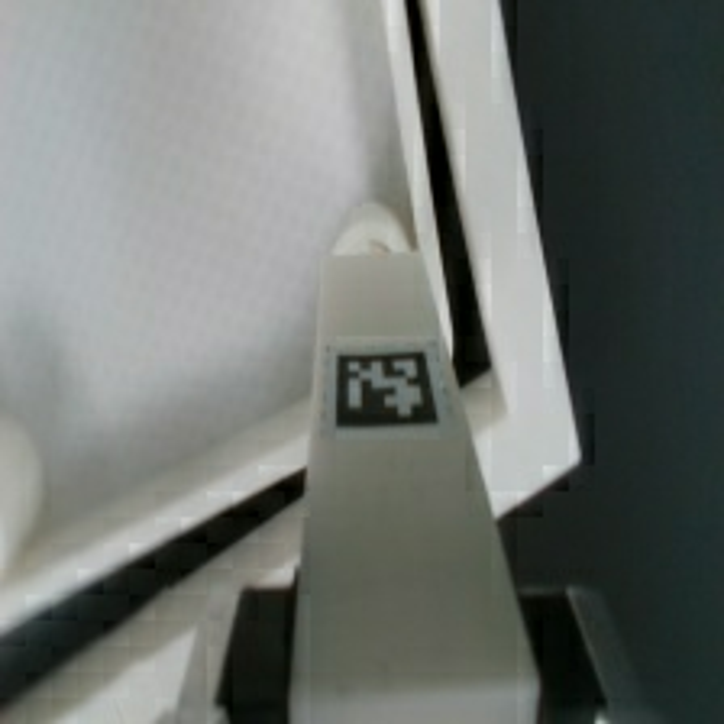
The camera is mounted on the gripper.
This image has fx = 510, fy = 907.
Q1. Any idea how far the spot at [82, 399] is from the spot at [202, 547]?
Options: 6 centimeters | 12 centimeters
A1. 6 centimeters

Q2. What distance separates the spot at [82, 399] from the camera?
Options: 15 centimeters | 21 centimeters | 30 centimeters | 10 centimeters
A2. 21 centimeters

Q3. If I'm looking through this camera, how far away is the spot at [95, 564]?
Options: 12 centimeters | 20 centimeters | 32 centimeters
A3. 20 centimeters

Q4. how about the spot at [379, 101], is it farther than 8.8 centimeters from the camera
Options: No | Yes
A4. Yes

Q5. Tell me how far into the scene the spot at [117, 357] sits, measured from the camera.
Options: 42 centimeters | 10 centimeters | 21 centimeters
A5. 21 centimeters

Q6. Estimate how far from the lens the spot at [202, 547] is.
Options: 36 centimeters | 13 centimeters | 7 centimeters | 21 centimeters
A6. 21 centimeters

